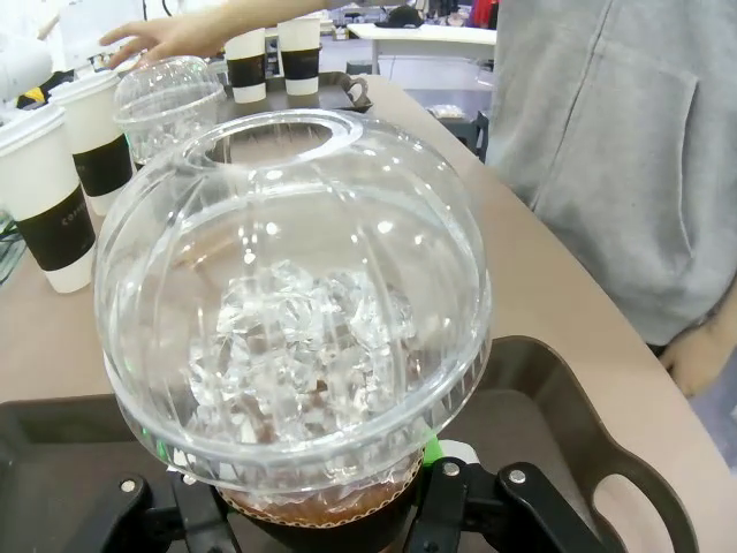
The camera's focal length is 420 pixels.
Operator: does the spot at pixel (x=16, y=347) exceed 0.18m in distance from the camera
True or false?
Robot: True.
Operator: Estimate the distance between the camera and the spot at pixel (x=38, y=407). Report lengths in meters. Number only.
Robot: 0.200
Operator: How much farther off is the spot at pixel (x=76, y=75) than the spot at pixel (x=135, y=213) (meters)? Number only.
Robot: 1.584
